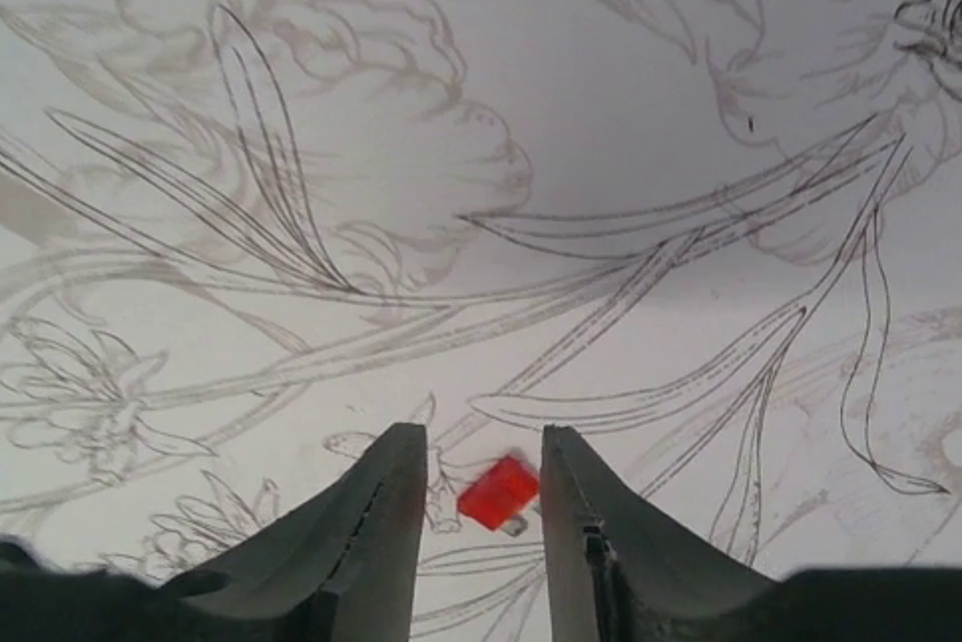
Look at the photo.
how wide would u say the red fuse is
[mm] 13
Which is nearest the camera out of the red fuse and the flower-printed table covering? flower-printed table covering
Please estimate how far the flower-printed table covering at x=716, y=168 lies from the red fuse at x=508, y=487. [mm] 89
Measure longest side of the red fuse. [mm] 19
